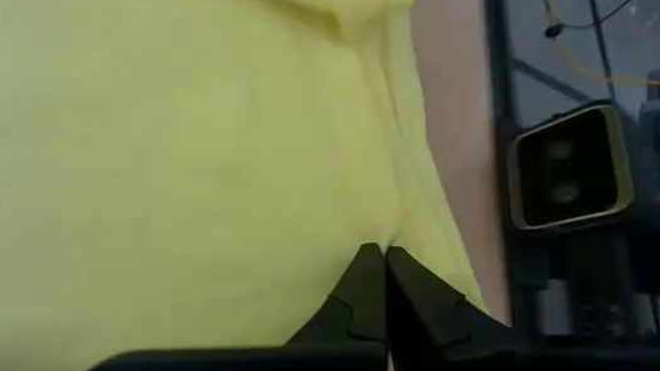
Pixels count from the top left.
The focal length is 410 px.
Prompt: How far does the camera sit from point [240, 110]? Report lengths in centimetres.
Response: About 11.6 cm

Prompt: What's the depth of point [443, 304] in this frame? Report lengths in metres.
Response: About 0.070 m

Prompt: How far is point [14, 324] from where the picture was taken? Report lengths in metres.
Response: About 0.088 m

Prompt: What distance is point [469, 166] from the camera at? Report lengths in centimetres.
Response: About 17.4 cm

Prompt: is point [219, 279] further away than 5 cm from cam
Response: Yes

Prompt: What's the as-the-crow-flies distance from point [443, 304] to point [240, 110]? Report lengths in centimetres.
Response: About 7.7 cm

